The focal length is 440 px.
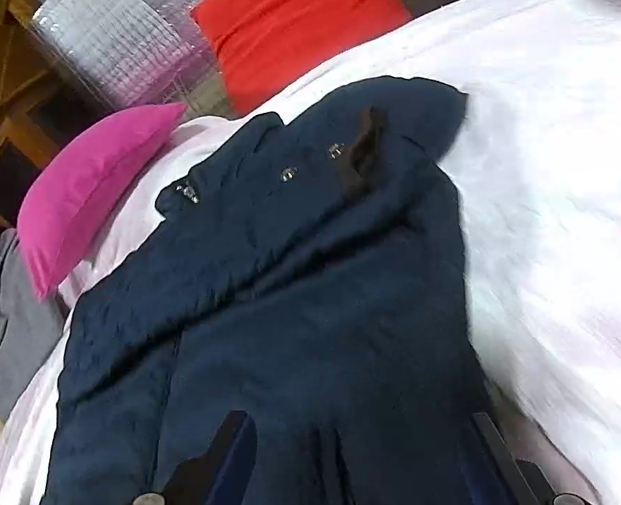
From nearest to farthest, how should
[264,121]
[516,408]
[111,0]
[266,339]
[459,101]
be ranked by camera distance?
[516,408], [266,339], [459,101], [264,121], [111,0]

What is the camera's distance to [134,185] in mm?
737

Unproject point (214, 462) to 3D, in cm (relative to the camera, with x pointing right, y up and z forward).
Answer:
(-2.3, -4.7, 8.9)

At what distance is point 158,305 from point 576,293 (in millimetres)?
294

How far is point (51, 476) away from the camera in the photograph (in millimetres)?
349

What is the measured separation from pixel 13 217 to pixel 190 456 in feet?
4.047

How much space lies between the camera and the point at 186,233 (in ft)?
1.238

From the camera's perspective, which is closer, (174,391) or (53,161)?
(174,391)

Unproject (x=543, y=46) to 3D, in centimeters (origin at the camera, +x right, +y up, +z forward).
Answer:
(21.7, 20.9, 34.5)

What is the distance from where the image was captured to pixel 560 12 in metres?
0.377

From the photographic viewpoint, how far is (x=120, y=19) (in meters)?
0.937

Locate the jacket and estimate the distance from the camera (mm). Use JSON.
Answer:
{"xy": [290, 302], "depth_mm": 267}

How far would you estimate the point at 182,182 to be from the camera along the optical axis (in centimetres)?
49.5

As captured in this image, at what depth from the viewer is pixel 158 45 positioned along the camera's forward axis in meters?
1.000

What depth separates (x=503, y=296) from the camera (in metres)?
0.196

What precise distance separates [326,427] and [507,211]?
0.158m

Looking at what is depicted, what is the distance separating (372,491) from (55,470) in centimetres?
37.4

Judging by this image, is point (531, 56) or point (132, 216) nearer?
point (531, 56)
